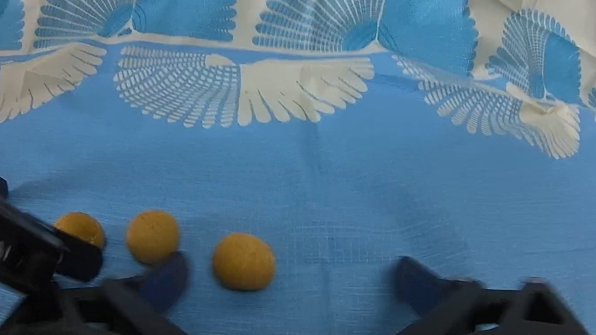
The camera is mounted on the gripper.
Operator: Is the tan-yellow round fruit @ (242, 262) wider than a width of 1 centimetre? Return a boolean.
Robot: true
Operator: Which way across the photo must the tan-yellow round fruit @ (242, 262) be dragged so that it reaches the similar speckled yellow fruit @ (77, 224)? Answer right or left.
Robot: left
